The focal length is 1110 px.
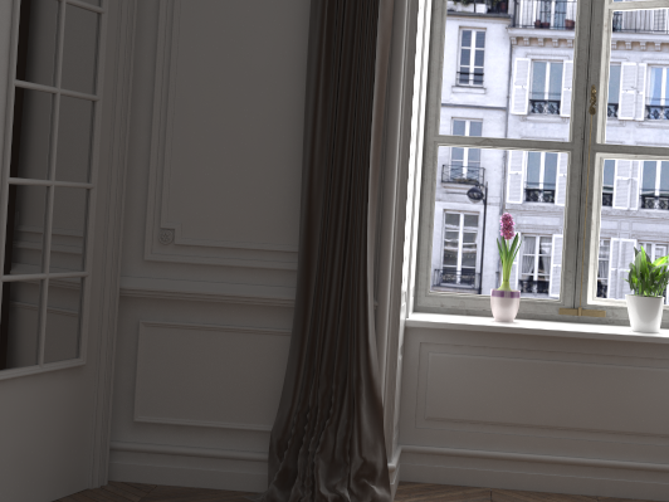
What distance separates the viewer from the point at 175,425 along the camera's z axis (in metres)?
4.55

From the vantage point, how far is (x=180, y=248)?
452cm

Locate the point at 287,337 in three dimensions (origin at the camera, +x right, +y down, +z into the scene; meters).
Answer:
(-0.19, 0.34, 4.47)

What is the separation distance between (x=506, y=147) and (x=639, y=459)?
148cm

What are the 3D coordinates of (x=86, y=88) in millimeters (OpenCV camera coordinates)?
(-928, -610, 4208)

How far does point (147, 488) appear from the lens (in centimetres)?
446

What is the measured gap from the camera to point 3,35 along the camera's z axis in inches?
148

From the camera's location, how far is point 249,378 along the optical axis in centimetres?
450

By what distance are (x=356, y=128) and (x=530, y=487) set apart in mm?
1694

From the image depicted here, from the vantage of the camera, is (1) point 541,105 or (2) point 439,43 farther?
(1) point 541,105

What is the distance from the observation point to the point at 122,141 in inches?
174

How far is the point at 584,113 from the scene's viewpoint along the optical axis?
4.94 metres

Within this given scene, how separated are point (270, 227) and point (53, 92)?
3.26 feet

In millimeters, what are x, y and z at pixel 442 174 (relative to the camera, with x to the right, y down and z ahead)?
(766, -547, 7862)

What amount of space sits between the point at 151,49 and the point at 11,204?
0.98 metres

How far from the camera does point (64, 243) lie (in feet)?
13.7

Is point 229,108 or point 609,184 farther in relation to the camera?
point 609,184

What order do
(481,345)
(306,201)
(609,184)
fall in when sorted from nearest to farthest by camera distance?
(306,201)
(481,345)
(609,184)

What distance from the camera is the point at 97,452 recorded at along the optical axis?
4.43 metres

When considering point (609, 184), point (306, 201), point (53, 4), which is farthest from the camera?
point (609, 184)

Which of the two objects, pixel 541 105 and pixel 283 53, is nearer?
pixel 283 53

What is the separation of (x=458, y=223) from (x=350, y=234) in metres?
3.65

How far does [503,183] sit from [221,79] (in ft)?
12.3
